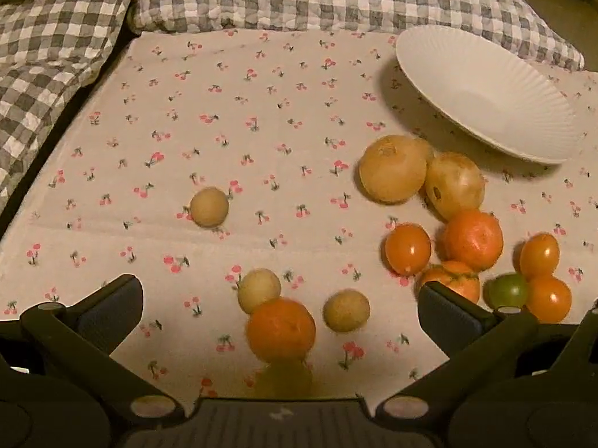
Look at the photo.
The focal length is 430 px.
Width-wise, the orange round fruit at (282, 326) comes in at 3.8 cm.
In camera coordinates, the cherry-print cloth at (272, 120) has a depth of 39.0 cm.
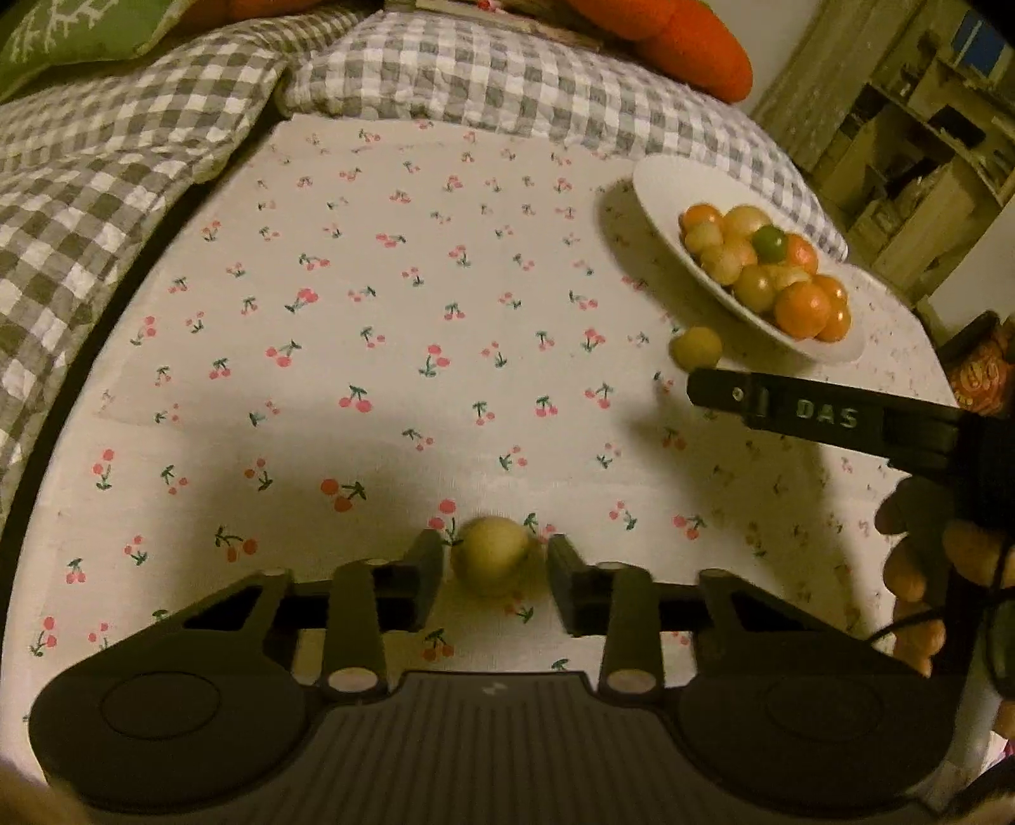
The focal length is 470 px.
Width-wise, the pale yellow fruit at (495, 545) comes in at 2.3 cm.
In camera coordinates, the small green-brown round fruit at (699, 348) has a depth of 24.1 cm.
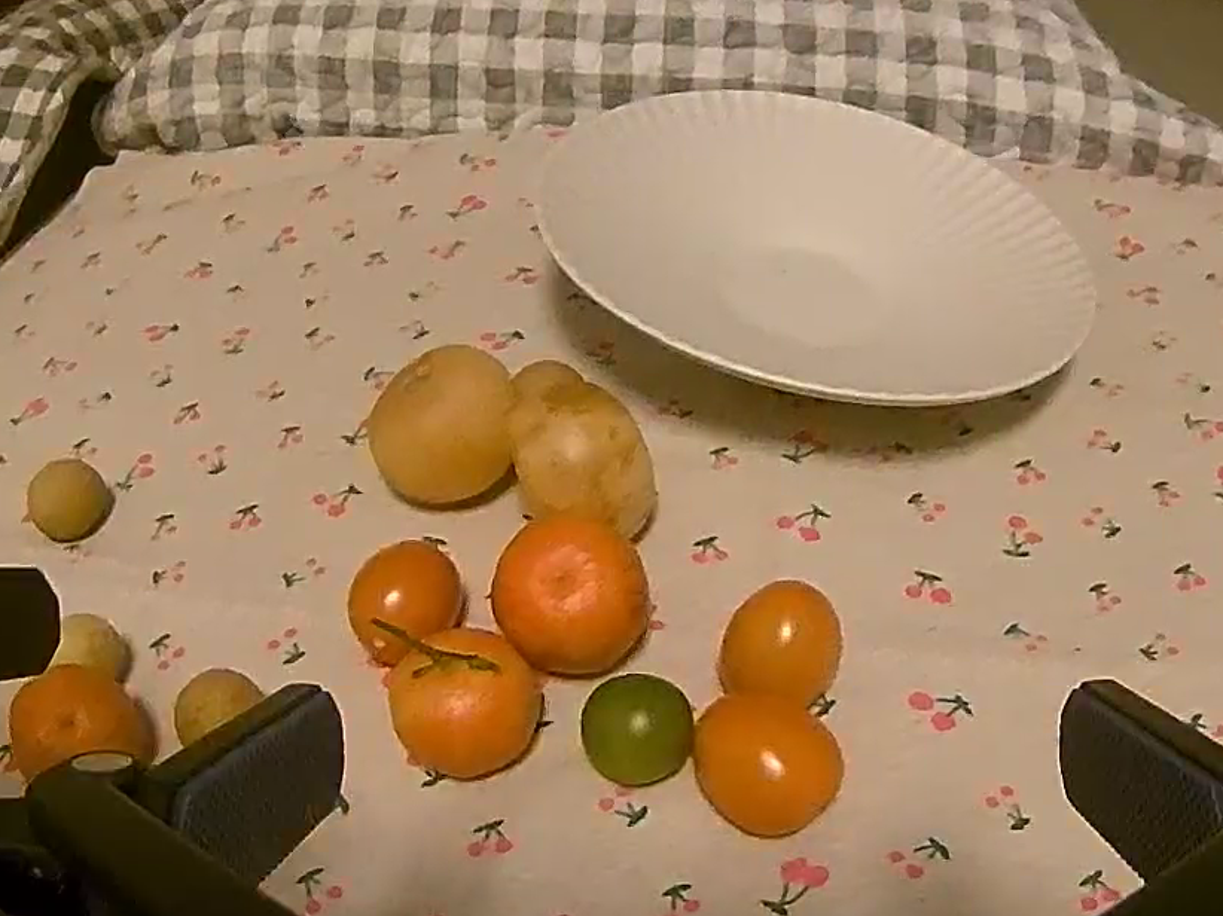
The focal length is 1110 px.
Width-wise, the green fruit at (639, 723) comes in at 2.8 cm.
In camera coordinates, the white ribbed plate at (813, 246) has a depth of 46.3 cm.
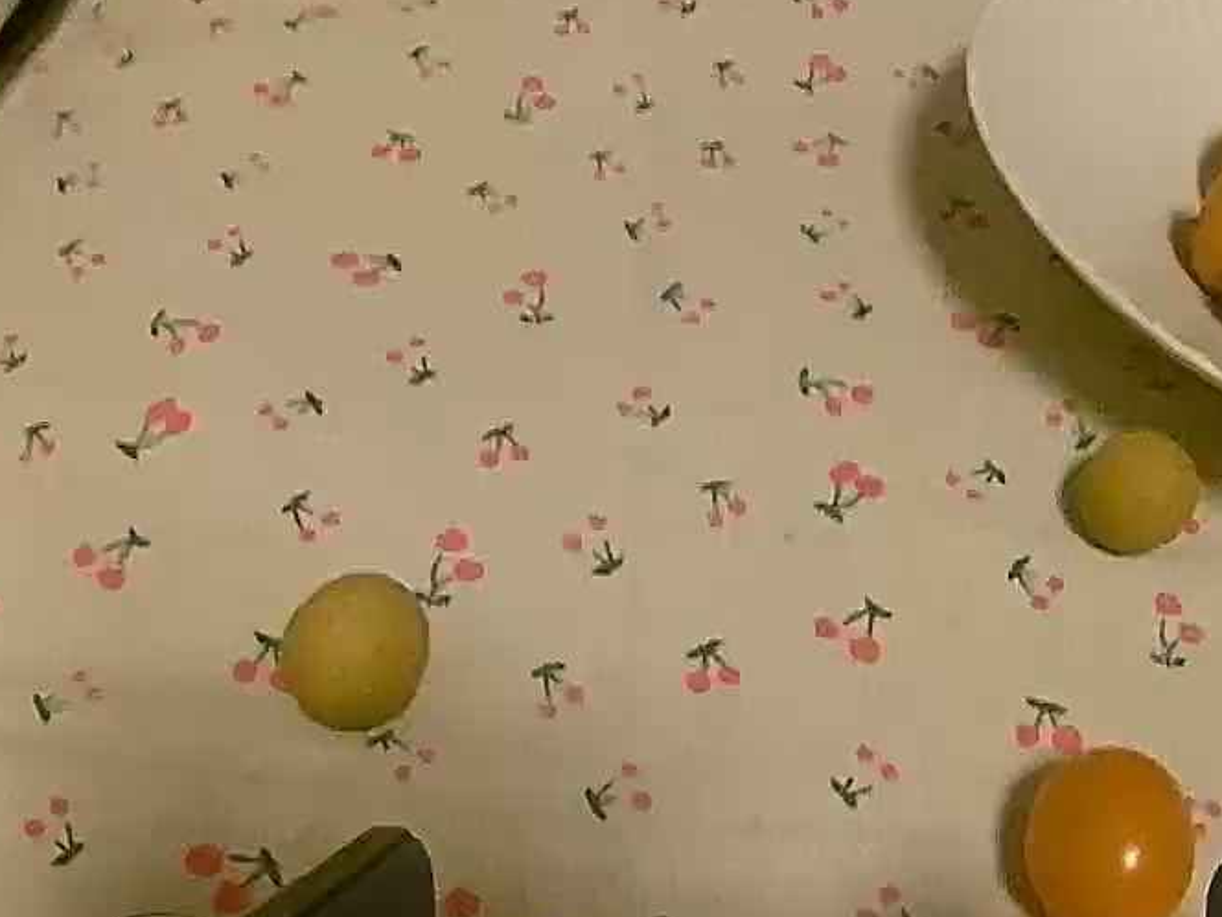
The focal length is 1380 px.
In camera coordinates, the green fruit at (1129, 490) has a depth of 29.3 cm.
